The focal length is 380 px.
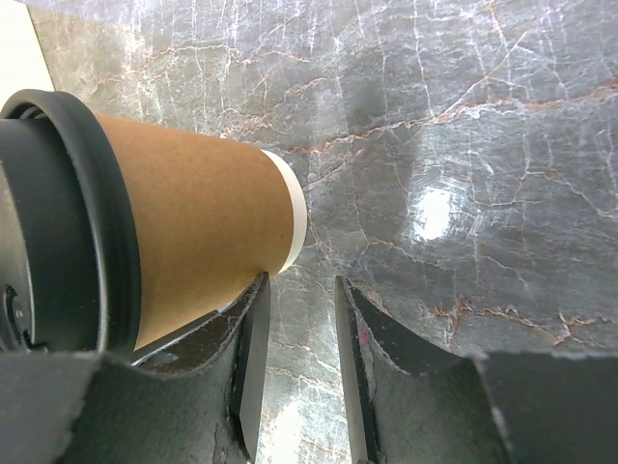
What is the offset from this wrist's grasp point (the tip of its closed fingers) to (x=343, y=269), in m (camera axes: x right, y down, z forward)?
(0.017, -0.006, 0.008)

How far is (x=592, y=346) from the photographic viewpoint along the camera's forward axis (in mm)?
106

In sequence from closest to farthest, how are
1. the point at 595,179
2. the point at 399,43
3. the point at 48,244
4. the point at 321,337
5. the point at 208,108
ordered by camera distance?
the point at 48,244 → the point at 595,179 → the point at 399,43 → the point at 321,337 → the point at 208,108

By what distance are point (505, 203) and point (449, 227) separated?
0.062 feet

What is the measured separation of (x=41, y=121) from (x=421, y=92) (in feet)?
0.369

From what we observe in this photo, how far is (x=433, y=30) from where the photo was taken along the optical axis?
12.1 cm

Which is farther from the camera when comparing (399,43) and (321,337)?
(321,337)

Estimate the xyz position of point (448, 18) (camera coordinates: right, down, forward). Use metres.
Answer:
(0.045, -0.067, 0.118)

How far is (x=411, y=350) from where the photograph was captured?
0.255ft

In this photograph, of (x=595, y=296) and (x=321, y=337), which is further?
(x=321, y=337)

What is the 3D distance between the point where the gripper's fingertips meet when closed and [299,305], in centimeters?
2.9

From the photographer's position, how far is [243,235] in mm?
122

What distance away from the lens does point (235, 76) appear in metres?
0.181

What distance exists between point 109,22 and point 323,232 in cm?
21.6

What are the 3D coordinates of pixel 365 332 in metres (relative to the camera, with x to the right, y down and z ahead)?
(0.014, 0.024, 0.091)

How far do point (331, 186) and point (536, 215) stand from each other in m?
0.074

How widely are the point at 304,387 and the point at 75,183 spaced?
137 millimetres

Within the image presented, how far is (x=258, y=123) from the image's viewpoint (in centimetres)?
17.6

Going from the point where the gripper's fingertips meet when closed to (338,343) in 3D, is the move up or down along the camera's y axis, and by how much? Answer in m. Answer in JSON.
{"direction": "down", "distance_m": 0.023}

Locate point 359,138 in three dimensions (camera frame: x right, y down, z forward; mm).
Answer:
(20, -36, 144)

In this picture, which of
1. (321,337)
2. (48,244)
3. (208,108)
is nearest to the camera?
(48,244)

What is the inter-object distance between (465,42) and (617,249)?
74 mm

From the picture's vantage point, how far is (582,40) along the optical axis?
98 millimetres

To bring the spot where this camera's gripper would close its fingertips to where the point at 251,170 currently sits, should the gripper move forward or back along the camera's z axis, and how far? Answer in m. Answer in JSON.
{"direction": "back", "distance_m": 0.019}

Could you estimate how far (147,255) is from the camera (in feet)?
0.303

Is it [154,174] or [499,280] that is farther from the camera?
[499,280]

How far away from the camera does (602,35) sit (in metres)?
0.096
